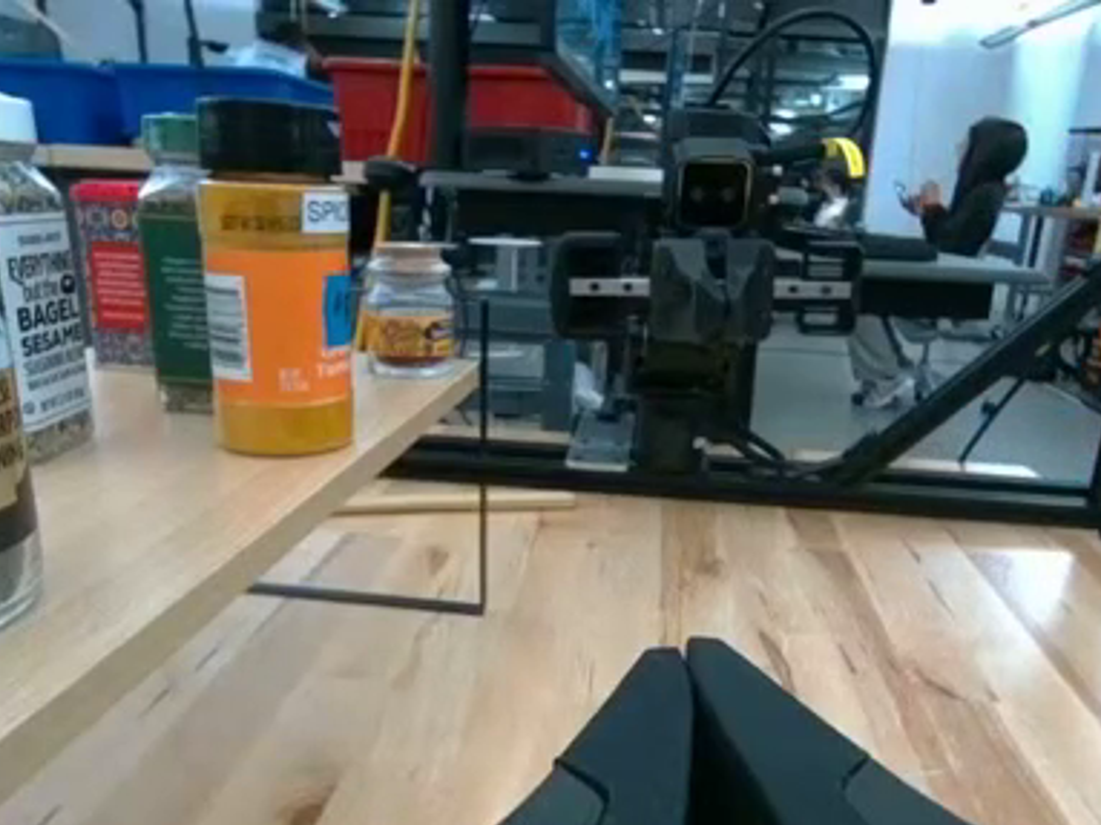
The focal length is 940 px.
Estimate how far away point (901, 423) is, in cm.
77.8
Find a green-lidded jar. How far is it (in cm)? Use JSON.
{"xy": [168, 196], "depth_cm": 33.7}
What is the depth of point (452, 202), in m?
1.288
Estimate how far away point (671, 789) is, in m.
0.070
